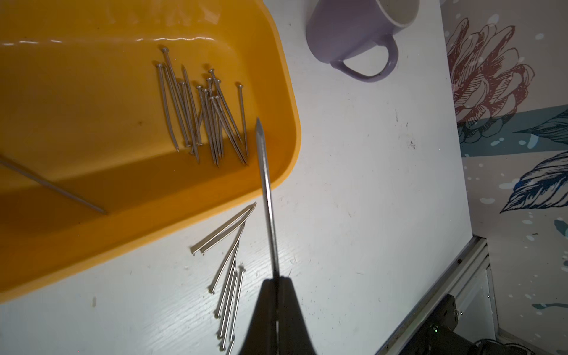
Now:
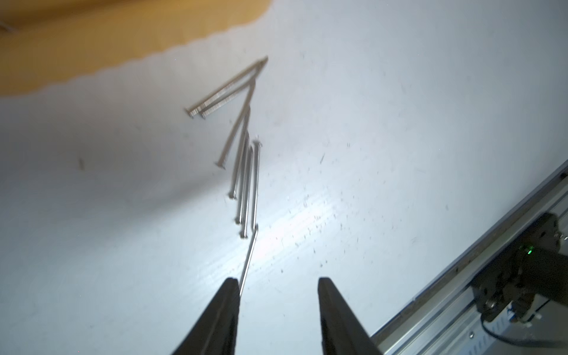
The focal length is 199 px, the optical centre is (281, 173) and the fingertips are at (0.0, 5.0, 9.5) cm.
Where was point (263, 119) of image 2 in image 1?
[247, 249]
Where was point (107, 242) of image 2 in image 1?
out of view
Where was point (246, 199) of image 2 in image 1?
[228, 315]
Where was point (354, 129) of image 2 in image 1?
[314, 248]
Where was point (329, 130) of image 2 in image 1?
[296, 251]
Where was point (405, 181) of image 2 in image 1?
[349, 282]
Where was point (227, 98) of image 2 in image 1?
[223, 236]
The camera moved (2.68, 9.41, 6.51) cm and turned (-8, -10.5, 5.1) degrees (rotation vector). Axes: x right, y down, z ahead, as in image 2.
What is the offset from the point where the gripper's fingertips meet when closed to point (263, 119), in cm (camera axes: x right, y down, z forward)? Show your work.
Match in image 1: (247, 249)
Lens distortion: small, but non-square pixels can throw off triangulation
Depth ≈ 17.6 cm
Right of the camera ≈ -1.6 cm
Down from the camera ≈ -4.4 cm
From the fingertips = (right, down, depth) - fingertips = (-1.6, -4.4, 17.6) - (0.0, 5.0, 9.5) = (-1.6, -9.4, 8.1) cm
Between the fingers? no
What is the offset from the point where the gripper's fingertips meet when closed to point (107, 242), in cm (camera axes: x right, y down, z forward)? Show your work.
Match in image 1: out of view, so can't triangulate
Depth ≈ 14.8 cm
Right of the camera ≈ -12.9 cm
Down from the camera ≈ 4.8 cm
From the fingertips = (right, down, depth) - fingertips = (-12.9, 4.8, 14.8) - (0.0, 5.0, 9.5) = (-12.9, -0.2, 5.3) cm
Between the fingers? no
